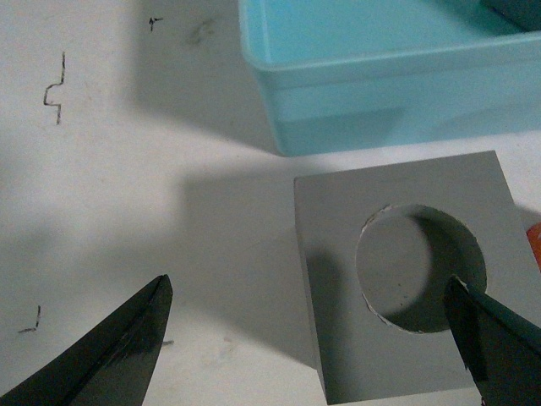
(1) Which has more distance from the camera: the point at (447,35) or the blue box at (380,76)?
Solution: point at (447,35)
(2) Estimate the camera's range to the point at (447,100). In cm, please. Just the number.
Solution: 17.4
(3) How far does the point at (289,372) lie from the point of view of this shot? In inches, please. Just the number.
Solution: 7.7
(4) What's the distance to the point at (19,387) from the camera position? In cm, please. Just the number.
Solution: 6.0
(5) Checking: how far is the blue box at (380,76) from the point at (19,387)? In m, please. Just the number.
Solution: 0.157
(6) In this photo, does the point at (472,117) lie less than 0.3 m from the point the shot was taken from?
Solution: Yes
